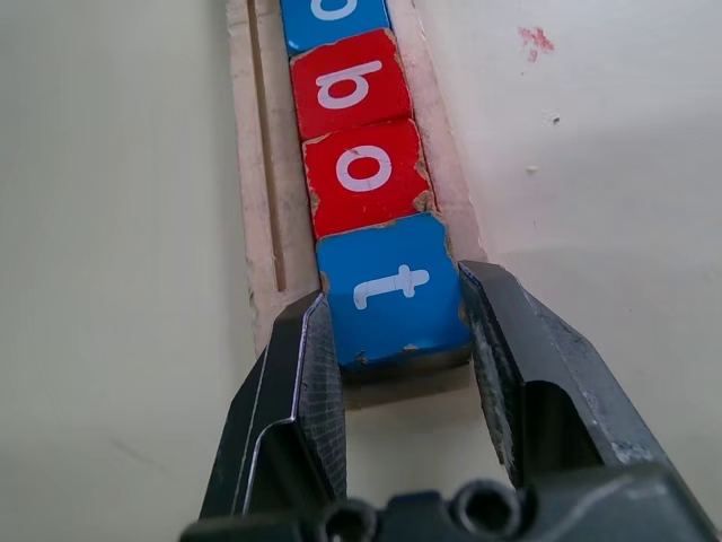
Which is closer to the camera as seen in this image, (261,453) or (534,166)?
(261,453)

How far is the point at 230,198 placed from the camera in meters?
0.137

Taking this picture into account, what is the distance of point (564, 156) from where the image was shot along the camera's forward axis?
0.409ft

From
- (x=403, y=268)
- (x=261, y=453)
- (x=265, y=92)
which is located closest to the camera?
(x=261, y=453)

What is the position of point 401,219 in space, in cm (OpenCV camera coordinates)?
(1.1, -1.2, 10.3)

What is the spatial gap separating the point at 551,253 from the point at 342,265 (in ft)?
0.186

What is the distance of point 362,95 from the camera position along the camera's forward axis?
0.121m

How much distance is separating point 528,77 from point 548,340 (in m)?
0.100

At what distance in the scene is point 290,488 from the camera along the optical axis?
0.213 feet

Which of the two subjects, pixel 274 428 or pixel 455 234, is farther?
pixel 455 234

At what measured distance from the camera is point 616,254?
114mm

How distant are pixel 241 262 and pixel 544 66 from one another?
109mm

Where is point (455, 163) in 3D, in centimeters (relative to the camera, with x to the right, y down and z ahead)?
(2.8, -2.9, 12.2)

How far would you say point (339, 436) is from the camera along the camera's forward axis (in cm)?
8.4

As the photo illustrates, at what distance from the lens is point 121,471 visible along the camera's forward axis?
114mm

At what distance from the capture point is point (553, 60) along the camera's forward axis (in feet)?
0.445

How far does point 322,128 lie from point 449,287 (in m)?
0.056

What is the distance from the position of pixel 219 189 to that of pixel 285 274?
42 mm

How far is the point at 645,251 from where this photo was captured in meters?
0.113

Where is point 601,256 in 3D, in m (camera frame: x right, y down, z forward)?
(0.064, -0.004, 0.114)

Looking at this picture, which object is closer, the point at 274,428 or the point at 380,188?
the point at 274,428

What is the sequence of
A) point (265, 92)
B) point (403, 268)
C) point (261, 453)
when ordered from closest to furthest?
point (261, 453)
point (403, 268)
point (265, 92)

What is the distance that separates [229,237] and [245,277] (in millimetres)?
14
